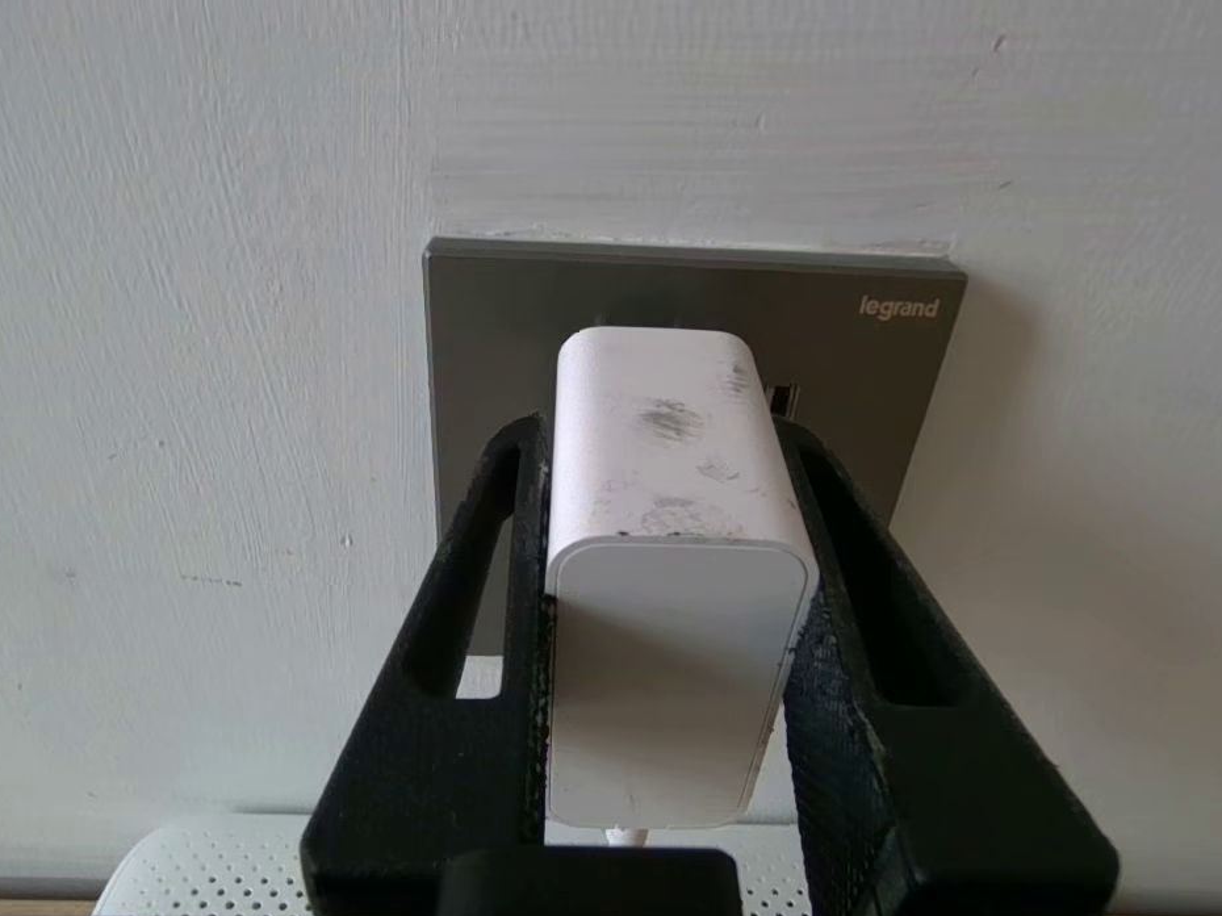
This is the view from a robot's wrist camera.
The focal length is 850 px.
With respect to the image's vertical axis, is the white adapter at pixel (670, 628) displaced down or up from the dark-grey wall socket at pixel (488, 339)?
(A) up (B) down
(B)
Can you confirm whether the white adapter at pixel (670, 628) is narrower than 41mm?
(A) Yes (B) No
(A)
